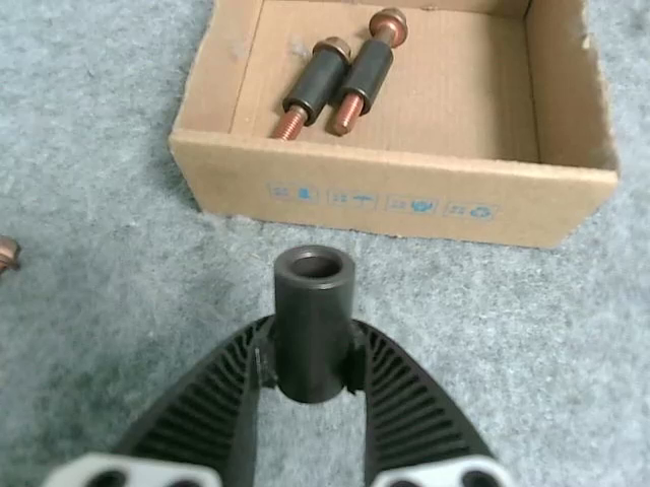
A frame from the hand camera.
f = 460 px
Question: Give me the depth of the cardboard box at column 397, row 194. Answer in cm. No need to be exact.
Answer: roughly 17 centimetres

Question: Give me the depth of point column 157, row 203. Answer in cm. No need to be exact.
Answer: roughly 20 centimetres

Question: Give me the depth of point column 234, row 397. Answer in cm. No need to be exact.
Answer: roughly 9 centimetres

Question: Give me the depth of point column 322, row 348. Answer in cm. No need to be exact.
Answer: roughly 11 centimetres

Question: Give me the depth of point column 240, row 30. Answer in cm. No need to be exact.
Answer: roughly 22 centimetres

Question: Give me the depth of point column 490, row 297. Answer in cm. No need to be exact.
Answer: roughly 18 centimetres

